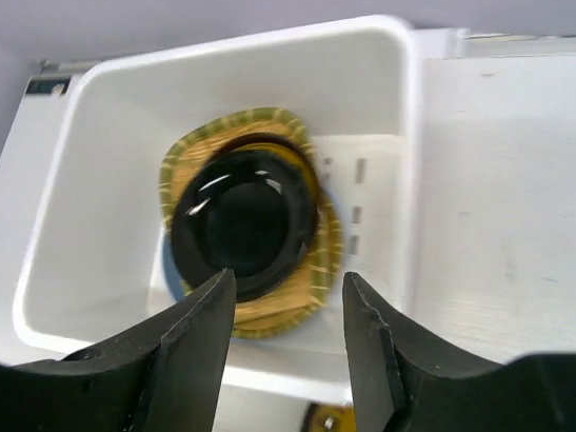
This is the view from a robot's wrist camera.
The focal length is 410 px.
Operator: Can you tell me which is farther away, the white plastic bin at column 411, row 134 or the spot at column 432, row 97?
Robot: the spot at column 432, row 97
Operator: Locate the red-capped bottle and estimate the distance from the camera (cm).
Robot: I can't find the red-capped bottle in this picture.
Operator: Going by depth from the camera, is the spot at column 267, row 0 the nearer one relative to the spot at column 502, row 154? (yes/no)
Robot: no
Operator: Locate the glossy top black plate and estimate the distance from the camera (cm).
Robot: column 245, row 223, 38.9cm
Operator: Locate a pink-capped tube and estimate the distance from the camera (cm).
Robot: There isn't a pink-capped tube in this view.
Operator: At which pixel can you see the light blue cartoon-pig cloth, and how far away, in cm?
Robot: No light blue cartoon-pig cloth in view, so I can't say.
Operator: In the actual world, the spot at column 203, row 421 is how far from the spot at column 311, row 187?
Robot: 29.4cm
